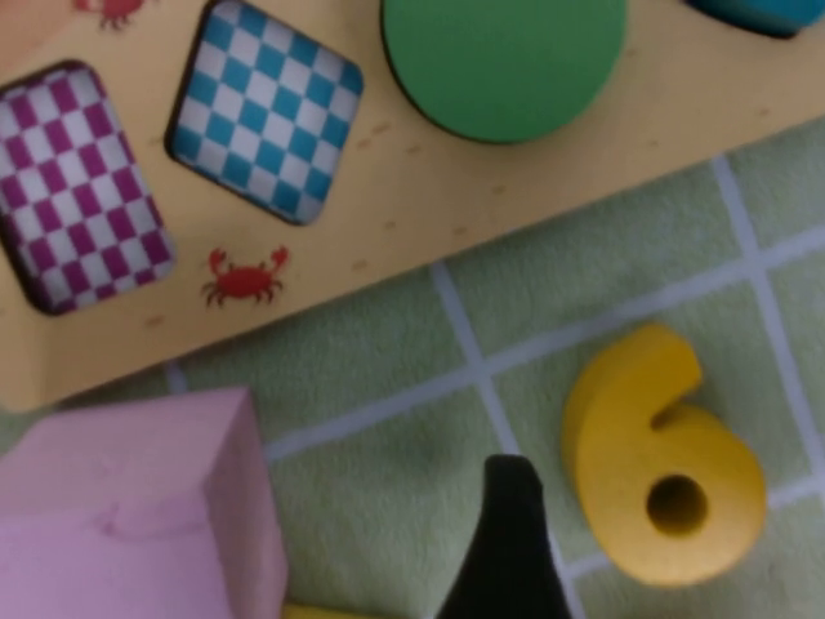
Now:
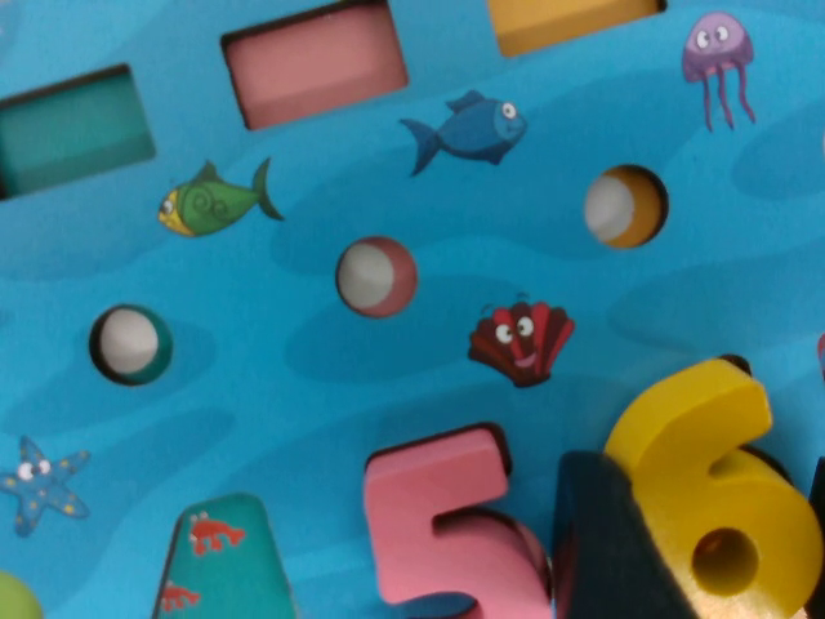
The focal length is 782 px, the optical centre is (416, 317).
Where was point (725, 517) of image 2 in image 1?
moved
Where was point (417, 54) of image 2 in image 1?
out of view
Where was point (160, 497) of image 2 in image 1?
out of view
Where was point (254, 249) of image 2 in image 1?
out of view
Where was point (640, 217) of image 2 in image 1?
out of view
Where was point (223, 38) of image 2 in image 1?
out of view
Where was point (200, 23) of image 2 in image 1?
out of view
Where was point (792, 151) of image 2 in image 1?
out of view
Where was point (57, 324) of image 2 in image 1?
out of view
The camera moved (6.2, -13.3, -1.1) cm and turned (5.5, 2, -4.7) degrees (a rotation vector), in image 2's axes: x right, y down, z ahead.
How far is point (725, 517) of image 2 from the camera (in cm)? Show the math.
Match in image 1: it moved, so can't triangulate
Depth by eye: about 10.9 cm
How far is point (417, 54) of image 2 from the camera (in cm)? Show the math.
Match in image 1: out of view, so can't triangulate
Depth by eye: about 11.2 cm
